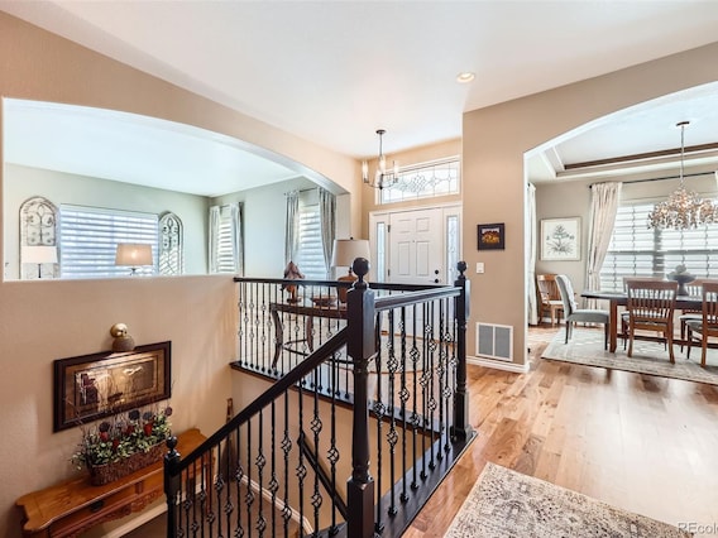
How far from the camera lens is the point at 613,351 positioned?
14.1 ft

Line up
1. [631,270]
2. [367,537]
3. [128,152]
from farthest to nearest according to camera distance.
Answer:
[631,270]
[128,152]
[367,537]

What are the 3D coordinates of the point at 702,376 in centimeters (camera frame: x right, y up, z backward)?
(350, -111, -340)

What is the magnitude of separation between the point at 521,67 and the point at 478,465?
11.0 feet

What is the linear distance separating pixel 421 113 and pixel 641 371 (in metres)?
3.77

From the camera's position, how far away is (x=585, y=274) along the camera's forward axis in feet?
20.8

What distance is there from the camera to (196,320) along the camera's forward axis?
3801 millimetres

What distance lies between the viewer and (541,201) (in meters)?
6.82

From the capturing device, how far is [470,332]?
13.1 ft

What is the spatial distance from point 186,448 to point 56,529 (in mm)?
1065

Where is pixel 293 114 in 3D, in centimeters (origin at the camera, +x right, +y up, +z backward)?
(-80, 188, -396)

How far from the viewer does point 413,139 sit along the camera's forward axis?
15.8 feet

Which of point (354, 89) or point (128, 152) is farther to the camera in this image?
point (128, 152)

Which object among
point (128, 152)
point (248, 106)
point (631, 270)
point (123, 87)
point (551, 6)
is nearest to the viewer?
point (551, 6)

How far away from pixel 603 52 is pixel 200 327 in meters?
4.85

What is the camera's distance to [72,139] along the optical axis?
14.7ft

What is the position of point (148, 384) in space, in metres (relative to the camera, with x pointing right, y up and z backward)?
(-2.23, -1.22, -3.41)

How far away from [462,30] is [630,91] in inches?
70.7

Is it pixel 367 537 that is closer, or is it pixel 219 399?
pixel 367 537

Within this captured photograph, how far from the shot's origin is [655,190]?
578 cm

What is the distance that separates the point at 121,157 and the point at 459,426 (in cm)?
609

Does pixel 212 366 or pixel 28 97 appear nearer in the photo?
pixel 28 97

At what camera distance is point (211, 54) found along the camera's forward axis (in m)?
2.86
